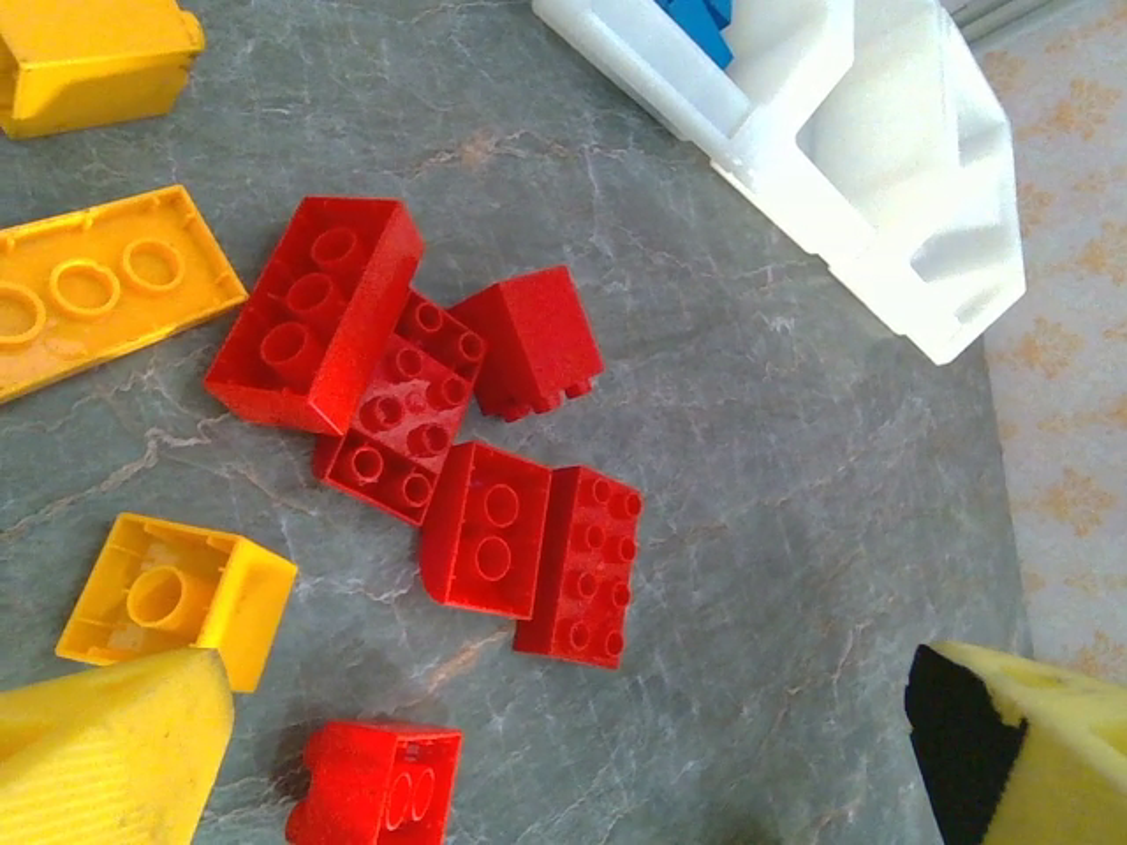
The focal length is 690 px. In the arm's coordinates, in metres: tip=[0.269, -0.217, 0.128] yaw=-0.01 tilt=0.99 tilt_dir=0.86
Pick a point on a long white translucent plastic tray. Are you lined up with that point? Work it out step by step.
Long white translucent plastic tray: pixel (854, 118)
Spot straight below the gripper: (275, 644)
Gap right in the picture ≈ 0.324 m
Gap up in the picture ≈ 0.295 m
Picture right, in the arm's axes = (cos(yaw), sin(yaw)) = (cos(-0.01), sin(-0.01)) = (1.000, -0.010)
Picture up, in the arm's axes = (-sin(yaw), cos(yaw)) = (0.010, 1.000)
Move = gap right · picture right + gap up · picture up = 0.324 · (1.000, -0.010) + 0.295 · (0.010, 1.000) = (0.327, 0.292) m
Target = tip + move = (0.269, -0.217) + (0.327, 0.292) = (0.596, 0.075) m
Length of the move = √(0.327² + 0.292²) = 0.438 m
Lined up (within 0.02 m)? 0.438 ≥ 0.02, so no
